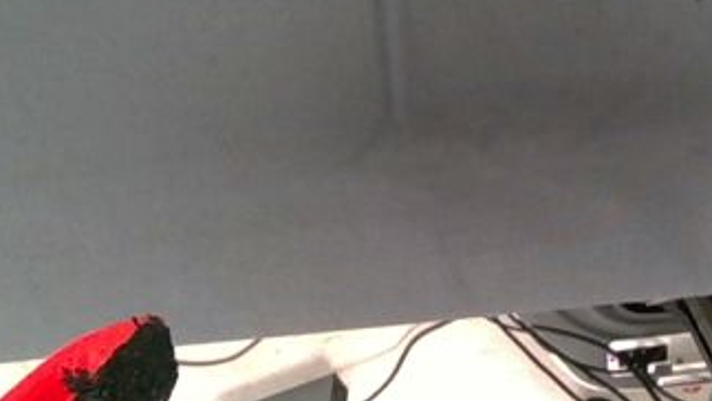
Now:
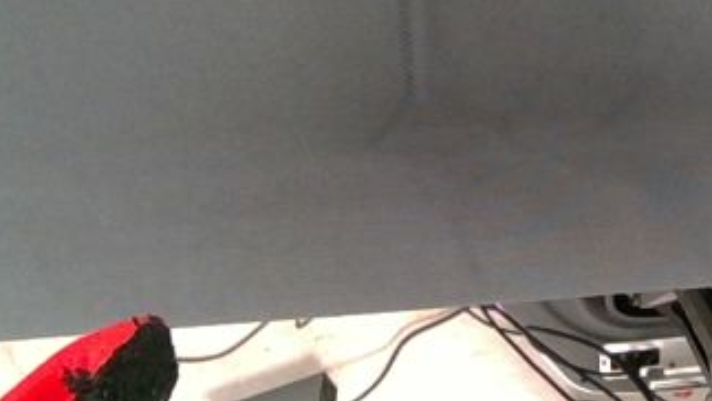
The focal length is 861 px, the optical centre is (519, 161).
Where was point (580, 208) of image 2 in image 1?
[564, 221]
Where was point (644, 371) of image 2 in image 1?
[652, 367]
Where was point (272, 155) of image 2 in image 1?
[254, 176]
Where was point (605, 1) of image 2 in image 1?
[580, 16]
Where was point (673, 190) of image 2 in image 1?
[656, 201]
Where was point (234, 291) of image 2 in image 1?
[223, 310]
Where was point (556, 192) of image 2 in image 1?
[539, 206]
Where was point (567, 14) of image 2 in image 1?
[543, 30]
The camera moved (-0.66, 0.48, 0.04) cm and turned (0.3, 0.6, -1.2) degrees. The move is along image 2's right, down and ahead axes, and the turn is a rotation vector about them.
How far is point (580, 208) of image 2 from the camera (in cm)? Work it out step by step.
Match in image 1: (564, 221)
Lens distortion: small
With the camera's turn undone = (564, 221) rotated by (-0.3, -0.6, 1.2) degrees = (554, 226)
Disparity in x = 554 - 580 = -26 px
Pixels from centre = 554 - 519 = 35 px
Depth = (focal length × move right - pixels from centre × move ahead) / disparity = (861 × (-0.66) - 35 × 0.04) / (-26) = (-568.26 - 1.4) / (-26) = -569.66 / (-26) = 21.9 cm
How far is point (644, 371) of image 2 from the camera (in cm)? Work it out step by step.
Match in image 1: (652, 367)
Lens distortion: small
With the camera's turn undone = (652, 367) rotated by (-0.3, -0.6, 1.2) degrees = (639, 374)
Disparity in x = 639 - 644 = -5 px, too small to triangulate
Depth ≈ 100.4 cm
